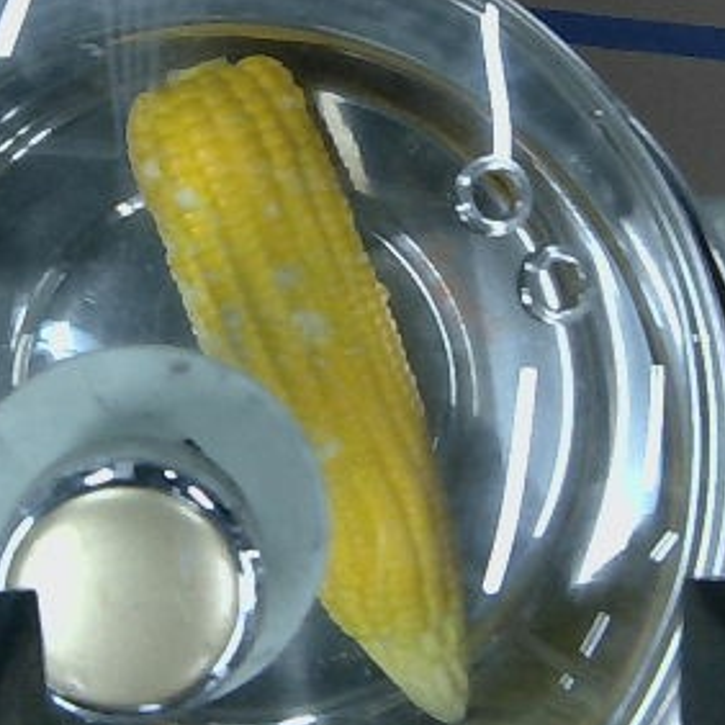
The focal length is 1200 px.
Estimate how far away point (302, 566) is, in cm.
21.5
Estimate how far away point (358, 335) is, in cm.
29.3
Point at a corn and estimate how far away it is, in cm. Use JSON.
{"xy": [237, 176], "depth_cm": 28.5}
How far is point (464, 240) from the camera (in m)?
0.330
